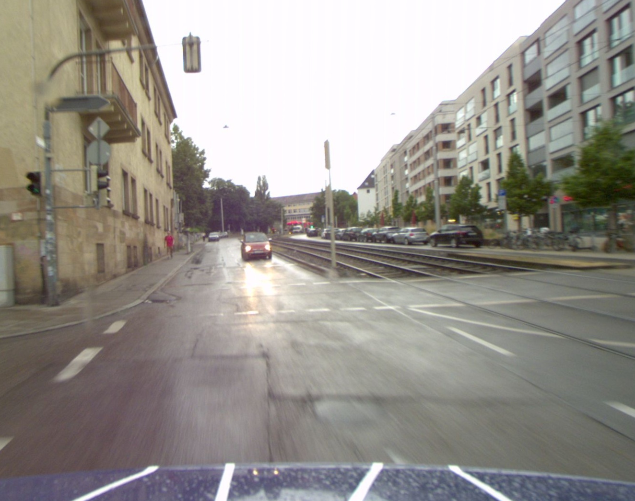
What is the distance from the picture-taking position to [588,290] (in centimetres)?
1287

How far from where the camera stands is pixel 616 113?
36524 mm

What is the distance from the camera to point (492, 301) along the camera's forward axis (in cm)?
1141

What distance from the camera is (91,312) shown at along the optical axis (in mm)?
8955

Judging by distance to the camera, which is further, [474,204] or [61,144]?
[474,204]

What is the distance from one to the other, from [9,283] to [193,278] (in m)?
8.02

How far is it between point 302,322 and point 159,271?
463 inches

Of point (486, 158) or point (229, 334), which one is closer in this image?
point (229, 334)

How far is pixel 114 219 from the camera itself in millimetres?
14820

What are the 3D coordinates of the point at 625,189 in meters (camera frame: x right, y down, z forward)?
(14.39, -2.97, 24.78)

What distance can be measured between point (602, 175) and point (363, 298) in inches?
739

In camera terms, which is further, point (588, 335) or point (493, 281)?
point (493, 281)

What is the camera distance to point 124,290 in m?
12.1

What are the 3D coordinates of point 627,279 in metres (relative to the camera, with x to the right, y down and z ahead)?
(8.58, 0.84, 14.72)

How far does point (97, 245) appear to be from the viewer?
12587 mm

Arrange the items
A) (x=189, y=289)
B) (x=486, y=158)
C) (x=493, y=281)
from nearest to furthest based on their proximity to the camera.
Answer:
(x=189, y=289) → (x=493, y=281) → (x=486, y=158)

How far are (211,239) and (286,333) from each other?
226ft

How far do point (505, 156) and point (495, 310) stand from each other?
47.9 metres

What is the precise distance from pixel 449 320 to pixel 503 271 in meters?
9.89

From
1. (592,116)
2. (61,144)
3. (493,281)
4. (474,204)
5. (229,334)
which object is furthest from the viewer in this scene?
(474,204)

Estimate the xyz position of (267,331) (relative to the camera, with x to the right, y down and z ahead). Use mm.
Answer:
(-1011, 1489, 7966)

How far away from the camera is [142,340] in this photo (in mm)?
6765

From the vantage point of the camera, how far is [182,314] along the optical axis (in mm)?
9118
